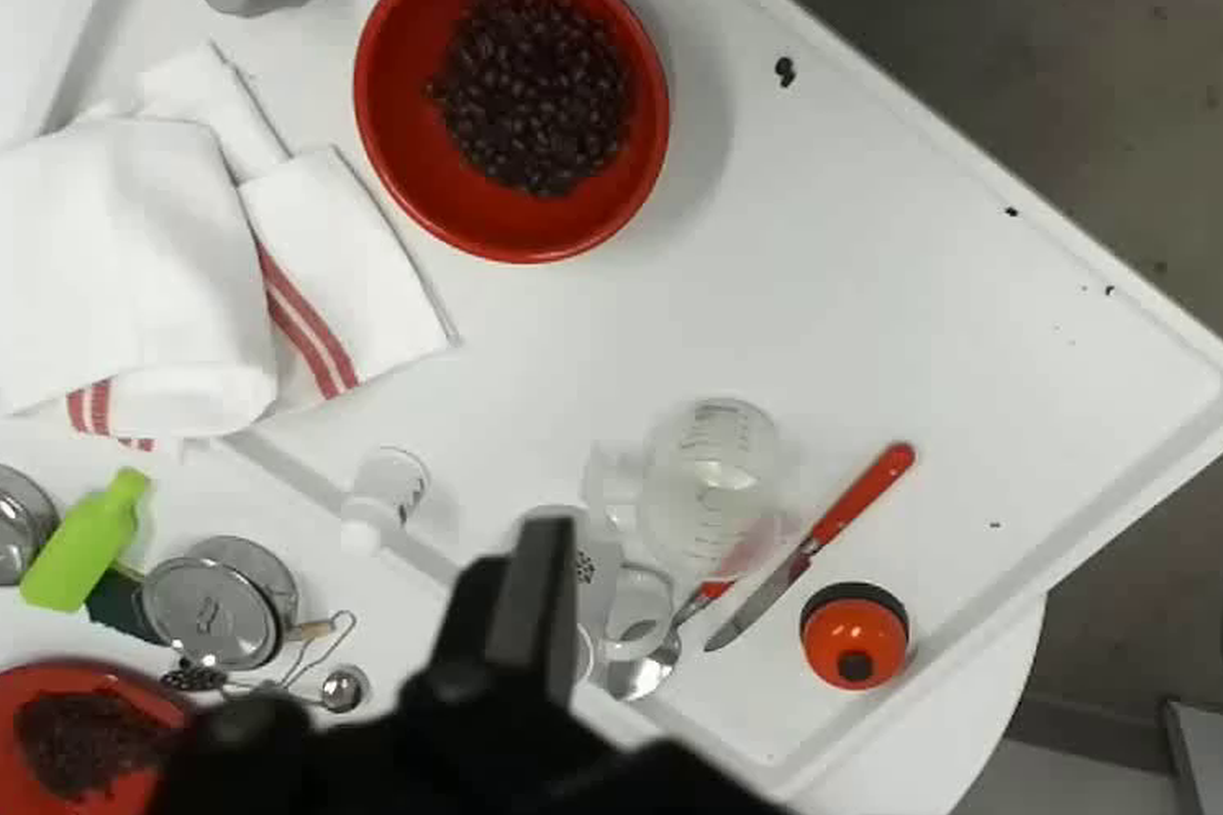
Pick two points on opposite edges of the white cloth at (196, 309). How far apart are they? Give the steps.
Real span ≈ 19.8 cm
Opposite edges: (103, 104), (248, 423)
Span in pixels = √((248 − 103)² + (423 − 104)²) = 350 px
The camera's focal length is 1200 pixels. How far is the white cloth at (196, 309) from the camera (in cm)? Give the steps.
Distance from the camera = focal length × real span ÷ span in pixels = 1200 × 19.8 ÷ 350 = 67.9 cm
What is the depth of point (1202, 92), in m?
1.315
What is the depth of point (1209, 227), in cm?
138.7
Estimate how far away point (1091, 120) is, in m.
1.348
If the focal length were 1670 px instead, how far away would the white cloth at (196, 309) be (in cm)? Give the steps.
Distance from the camera = focal length × real span ÷ span in pixels = 1670 × 19.8 ÷ 350 = 94.5 cm
